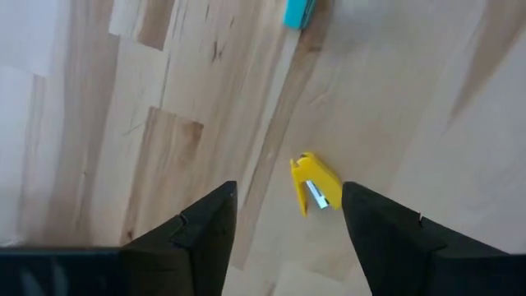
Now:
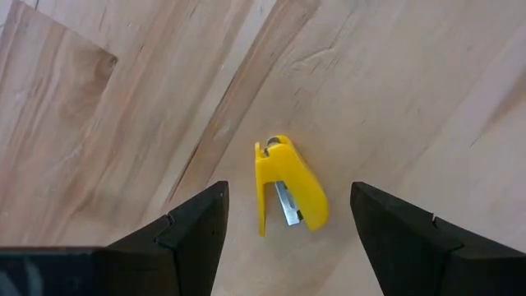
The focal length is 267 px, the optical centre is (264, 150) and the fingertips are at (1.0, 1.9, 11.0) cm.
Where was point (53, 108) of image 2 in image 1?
[174, 160]
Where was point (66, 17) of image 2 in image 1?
[175, 109]
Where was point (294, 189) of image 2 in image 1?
[319, 184]
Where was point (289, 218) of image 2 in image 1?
[320, 203]
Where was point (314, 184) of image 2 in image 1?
[331, 180]
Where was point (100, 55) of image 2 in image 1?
[194, 125]
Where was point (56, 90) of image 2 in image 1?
[174, 150]
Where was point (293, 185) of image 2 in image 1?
[318, 182]
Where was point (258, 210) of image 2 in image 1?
[299, 200]
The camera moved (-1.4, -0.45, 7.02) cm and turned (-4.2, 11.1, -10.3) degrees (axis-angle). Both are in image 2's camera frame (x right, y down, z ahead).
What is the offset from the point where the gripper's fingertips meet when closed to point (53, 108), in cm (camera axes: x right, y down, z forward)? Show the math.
In image 1: (174, 160)
Lens distortion: small
With the camera's turn undone = (174, 160) rotated by (4.2, -11.1, 10.3) degrees = (113, 118)
Shift in x = 113 - 53 = 60 px
Pixels from centre = 113 - 264 = -151 px
Depth = (focal length * move right - pixels from centre * move ahead) / shift = (267 * (-1.4) - (-151) * 7.02) / 60 = (-373.8 - (-1060.02)) / 60 = 686.22 / 60 = 11.4 cm
Right of the camera = (x - centre x) * depth / focal length = (53 - 264) * 11.4 / 267 = -9.0 cm
Down from the camera = (y - centre y) * depth / focal length = (108 - 150) * 11.4 / 267 = -1.8 cm
From the fingertips = (right, down, depth) - fingertips = (-9.0, -1.8, 11.4) - (1.0, 1.9, 11.0) = (-10.0, -3.7, 0.4) cm
Is that point where the fingertips would close? no
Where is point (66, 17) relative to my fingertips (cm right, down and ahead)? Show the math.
In image 1: (175, 109)
Lens distortion: small
With the camera's turn undone = (175, 109) rotated by (4.2, -11.1, 10.3) degrees = (123, 62)
Shift in x = 123 - 66 = 57 px
Pixels from centre = 123 - 264 = -141 px
Depth = (focal length * move right - pixels from centre * move ahead) / shift = (267 * (-1.4) - (-141) * 7.02) / 57 = (-373.8 - (-989.82)) / 57 = 616.02 / 57 = 10.8 cm
Right of the camera ≈ -8.1 cm
Down from the camera ≈ -5.5 cm
From the fingertips = (right, down, depth) - fingertips = (-8.1, -5.5, 10.8) - (1.0, 1.9, 11.0) = (-9.1, -7.4, -0.2) cm
Is that point where the fingertips would close? no
